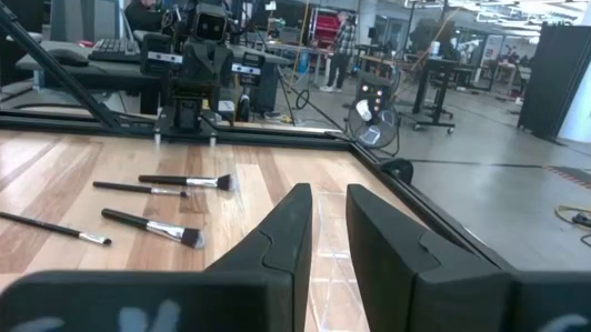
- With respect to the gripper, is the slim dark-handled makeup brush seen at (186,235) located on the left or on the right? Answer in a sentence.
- Relative to my fingers, the slim dark-handled makeup brush seen at (186,235) is on my left.
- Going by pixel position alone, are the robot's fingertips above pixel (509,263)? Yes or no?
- Yes.
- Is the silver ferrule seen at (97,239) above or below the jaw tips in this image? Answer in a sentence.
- The silver ferrule seen at (97,239) appears below the jaw tips in the image.
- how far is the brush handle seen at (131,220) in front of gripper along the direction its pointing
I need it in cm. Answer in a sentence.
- For the fingertips to be even with the brush handle seen at (131,220), the arm must advance 27.0 cm.
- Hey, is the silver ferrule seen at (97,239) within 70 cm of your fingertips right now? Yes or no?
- Yes.
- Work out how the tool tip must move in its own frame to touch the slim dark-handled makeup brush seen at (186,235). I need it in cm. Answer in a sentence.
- In the end effector's own frame, reaching the slim dark-handled makeup brush seen at (186,235) takes a move of 13.5 cm to the left, 20.0 cm down and 25.1 cm forward.
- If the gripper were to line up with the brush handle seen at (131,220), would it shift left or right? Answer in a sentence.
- The lateral correction needed for the brush handle seen at (131,220) is to the left.
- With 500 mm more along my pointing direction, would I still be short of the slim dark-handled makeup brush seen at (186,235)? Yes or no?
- No.
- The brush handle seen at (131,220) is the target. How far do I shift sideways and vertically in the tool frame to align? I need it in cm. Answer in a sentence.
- To line the gripper up with the brush handle seen at (131,220) in its own frame, it should move 20.5 cm to the left and 19.2 cm down.
